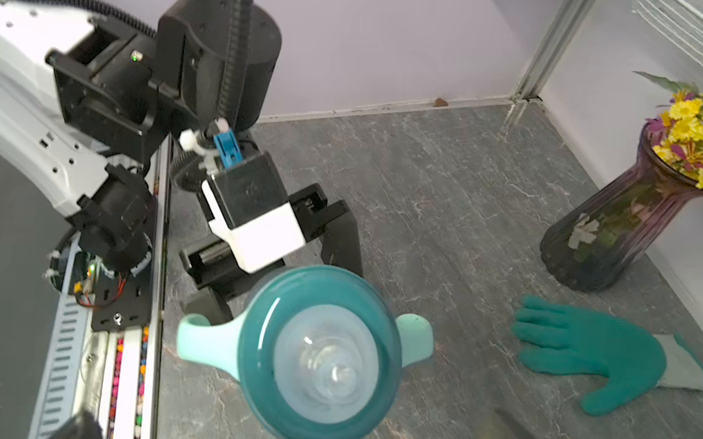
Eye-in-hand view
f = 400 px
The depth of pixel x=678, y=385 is 553 mm.
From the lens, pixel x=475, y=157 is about 738 mm away.
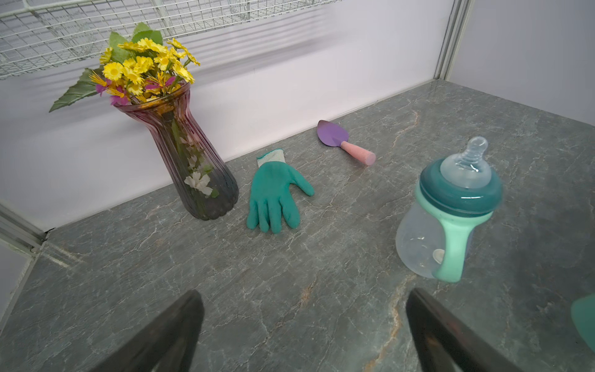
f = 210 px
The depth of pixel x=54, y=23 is 225 mm.
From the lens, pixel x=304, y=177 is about 445 mm away.
